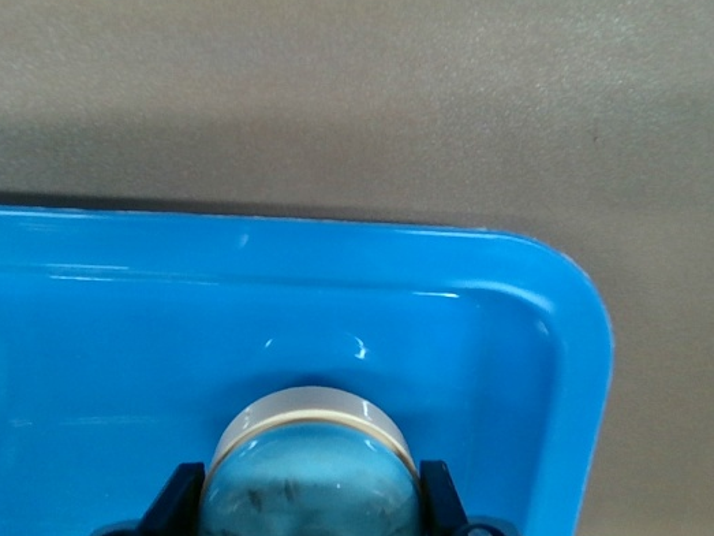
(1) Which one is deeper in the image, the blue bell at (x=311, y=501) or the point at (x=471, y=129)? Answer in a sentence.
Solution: From the camera's viewpoint, the farther of the point at (x=471, y=129) and the blue bell at (x=311, y=501) is the point at (x=471, y=129).
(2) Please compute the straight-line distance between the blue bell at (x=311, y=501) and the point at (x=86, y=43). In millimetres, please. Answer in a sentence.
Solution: The Euclidean distance from the blue bell at (x=311, y=501) to the point at (x=86, y=43) measures 128 millimeters.
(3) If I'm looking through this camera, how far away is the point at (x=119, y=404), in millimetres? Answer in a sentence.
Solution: In this image, the depth of the point at (x=119, y=404) is roughly 163 millimeters.
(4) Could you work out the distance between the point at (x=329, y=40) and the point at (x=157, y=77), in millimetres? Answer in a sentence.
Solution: The 3D distance between the point at (x=329, y=40) and the point at (x=157, y=77) comes to 47 millimeters.
